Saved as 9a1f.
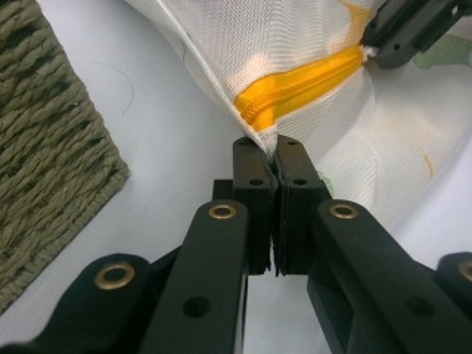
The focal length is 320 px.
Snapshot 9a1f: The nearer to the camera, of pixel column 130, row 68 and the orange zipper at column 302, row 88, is the orange zipper at column 302, row 88.
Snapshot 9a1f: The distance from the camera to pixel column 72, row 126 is 0.12 metres.
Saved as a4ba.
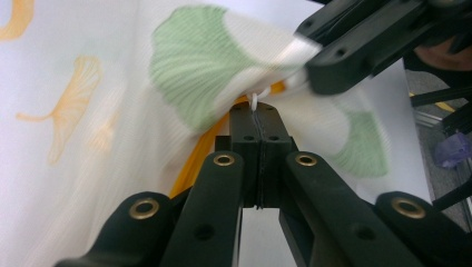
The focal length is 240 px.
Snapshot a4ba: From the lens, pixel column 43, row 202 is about 0.12 metres away.
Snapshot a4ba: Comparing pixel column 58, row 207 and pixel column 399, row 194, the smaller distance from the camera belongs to pixel column 399, row 194.
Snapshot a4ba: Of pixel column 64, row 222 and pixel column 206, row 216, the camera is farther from pixel column 64, row 222.
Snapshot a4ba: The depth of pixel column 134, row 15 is 0.22 metres.
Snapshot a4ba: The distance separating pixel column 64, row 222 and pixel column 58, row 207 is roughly 0.01 metres.
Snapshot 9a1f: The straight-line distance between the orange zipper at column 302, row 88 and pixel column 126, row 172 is 0.09 metres.
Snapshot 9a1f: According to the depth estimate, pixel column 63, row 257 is 0.14 metres from the camera.
